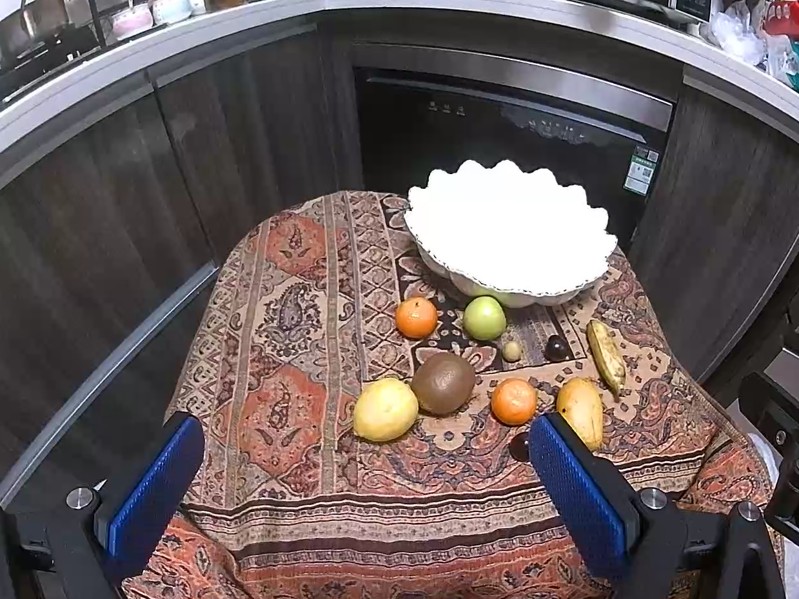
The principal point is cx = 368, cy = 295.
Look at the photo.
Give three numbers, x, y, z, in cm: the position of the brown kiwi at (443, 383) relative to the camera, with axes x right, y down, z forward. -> 7.3, 7.5, 35.6
